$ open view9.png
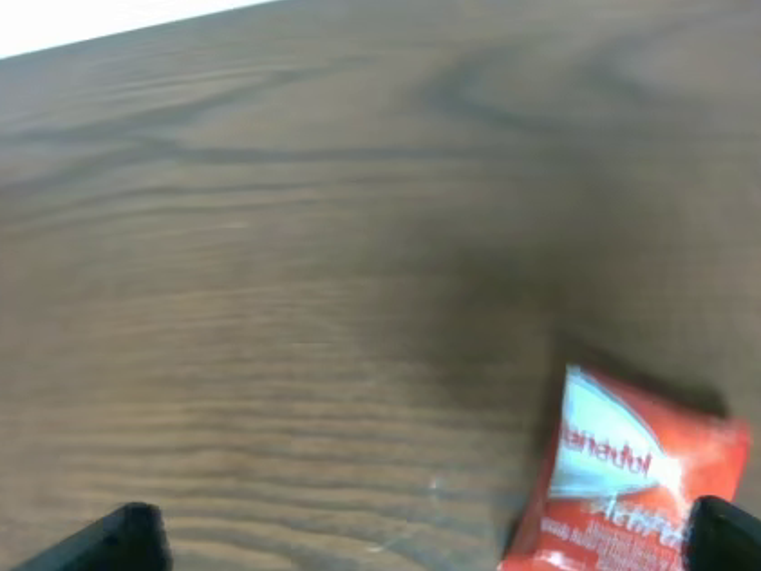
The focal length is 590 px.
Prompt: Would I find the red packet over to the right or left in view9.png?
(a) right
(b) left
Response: a

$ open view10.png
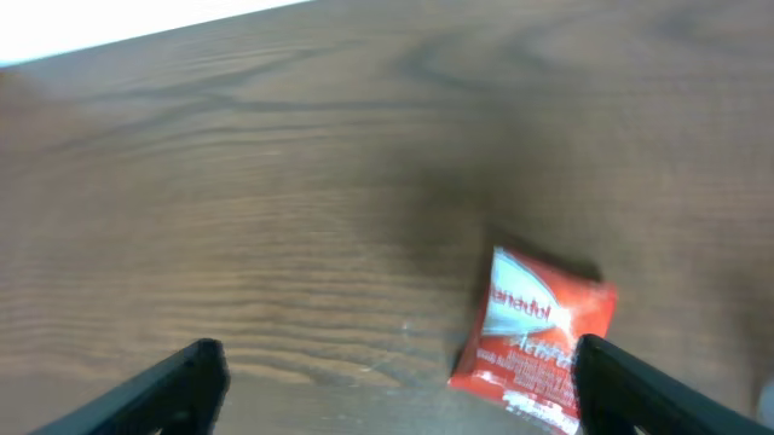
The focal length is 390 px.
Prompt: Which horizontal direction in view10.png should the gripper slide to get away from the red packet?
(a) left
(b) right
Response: a

